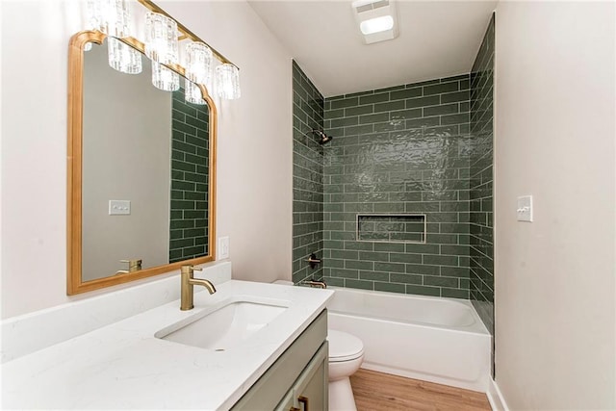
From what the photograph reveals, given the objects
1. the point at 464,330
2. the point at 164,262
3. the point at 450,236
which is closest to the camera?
the point at 164,262

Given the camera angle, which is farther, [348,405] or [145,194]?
[348,405]

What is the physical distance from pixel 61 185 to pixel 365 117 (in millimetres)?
2817

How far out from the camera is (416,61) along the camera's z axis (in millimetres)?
2561

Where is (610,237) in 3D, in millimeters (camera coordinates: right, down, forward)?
(804, 84, 784)

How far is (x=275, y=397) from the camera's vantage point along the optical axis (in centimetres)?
82

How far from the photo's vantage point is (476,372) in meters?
2.02

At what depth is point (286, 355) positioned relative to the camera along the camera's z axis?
2.91ft

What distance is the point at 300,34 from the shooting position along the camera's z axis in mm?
2186

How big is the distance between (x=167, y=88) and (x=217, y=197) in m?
0.57

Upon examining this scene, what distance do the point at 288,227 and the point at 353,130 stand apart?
4.75 feet

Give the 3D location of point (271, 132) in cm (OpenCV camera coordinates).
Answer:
(-27, -54, 217)

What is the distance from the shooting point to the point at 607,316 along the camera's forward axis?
0.79 meters

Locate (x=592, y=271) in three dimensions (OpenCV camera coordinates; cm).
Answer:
(83, 19, 86)

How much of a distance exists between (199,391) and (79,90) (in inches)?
37.9

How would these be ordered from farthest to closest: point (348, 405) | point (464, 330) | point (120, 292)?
point (464, 330) → point (348, 405) → point (120, 292)

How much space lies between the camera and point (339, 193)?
10.8 feet

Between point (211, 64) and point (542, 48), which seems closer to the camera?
point (542, 48)

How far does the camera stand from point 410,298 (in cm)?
287

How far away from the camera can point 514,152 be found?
1.52 meters

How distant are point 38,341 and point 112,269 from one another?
280mm

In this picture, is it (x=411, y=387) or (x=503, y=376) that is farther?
(x=411, y=387)

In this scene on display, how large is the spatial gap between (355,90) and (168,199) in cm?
248
